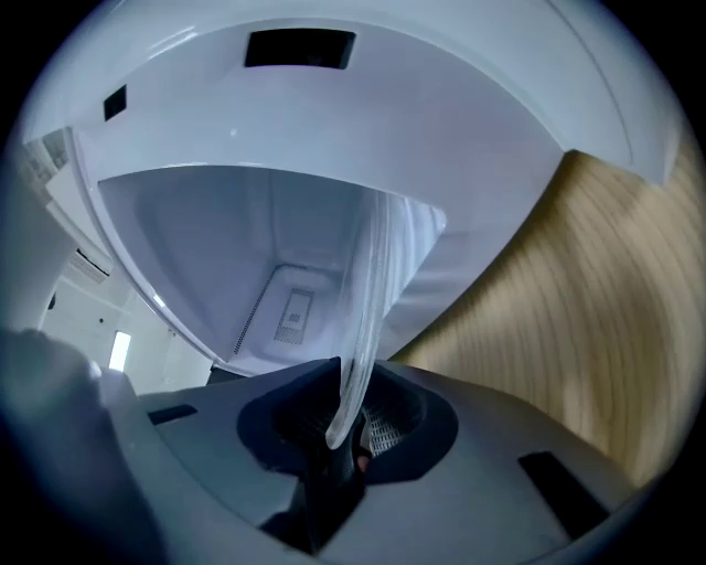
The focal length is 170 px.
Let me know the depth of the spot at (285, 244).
I'd estimate 13.0 inches.
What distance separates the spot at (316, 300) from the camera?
Somewhere near 13.1 inches.
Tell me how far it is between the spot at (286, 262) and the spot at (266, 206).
5.0 inches
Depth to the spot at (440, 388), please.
It's 2.4 inches away.
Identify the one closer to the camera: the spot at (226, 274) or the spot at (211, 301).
That would be the spot at (211, 301).
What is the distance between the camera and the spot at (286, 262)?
13.9 inches, roughly.
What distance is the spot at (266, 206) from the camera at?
About 10.3 inches.
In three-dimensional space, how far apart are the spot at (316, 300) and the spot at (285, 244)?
That's roughly 5.3 inches.
